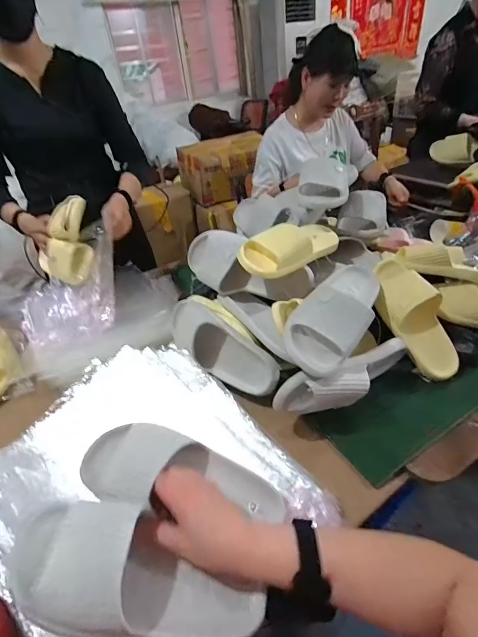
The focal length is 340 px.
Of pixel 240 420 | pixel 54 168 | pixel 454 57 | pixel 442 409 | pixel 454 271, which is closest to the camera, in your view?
pixel 240 420

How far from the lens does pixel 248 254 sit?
0.671 m

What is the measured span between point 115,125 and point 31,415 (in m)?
0.885

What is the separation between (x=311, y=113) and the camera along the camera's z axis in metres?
1.426

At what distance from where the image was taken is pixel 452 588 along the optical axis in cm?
31.9

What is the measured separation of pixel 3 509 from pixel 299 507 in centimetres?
39.8

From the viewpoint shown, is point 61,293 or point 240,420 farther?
point 61,293

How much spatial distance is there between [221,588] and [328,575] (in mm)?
116

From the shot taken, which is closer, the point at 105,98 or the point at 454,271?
the point at 454,271

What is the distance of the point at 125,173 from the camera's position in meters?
1.035

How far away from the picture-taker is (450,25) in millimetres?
1609

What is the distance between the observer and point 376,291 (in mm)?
677

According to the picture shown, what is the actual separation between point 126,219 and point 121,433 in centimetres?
64.4

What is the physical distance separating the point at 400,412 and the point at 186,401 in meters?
0.401

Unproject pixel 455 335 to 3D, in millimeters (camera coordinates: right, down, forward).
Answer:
(465, 37, 737)

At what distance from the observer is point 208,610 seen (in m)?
0.354

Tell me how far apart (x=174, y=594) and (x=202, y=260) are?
593mm

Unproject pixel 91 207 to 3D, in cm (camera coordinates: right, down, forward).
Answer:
(-48.6, -36.6, 113.2)

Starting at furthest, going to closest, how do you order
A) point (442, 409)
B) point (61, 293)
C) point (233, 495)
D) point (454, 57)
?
point (454, 57)
point (61, 293)
point (442, 409)
point (233, 495)

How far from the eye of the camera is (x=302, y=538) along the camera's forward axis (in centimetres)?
37.6

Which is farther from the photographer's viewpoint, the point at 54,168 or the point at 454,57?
the point at 454,57

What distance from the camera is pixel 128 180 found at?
40.14 inches

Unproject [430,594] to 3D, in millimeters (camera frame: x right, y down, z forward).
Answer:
(178, 257, 319)
